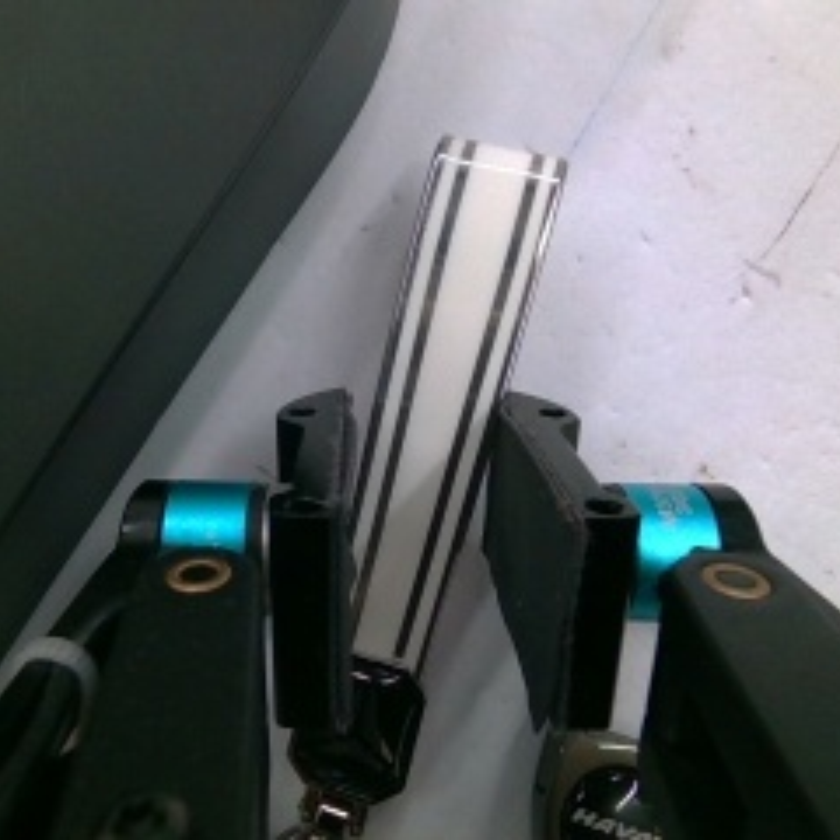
| object width the silver striped strap | 15 mm |
| the silver striped strap length estimate | 73 mm |
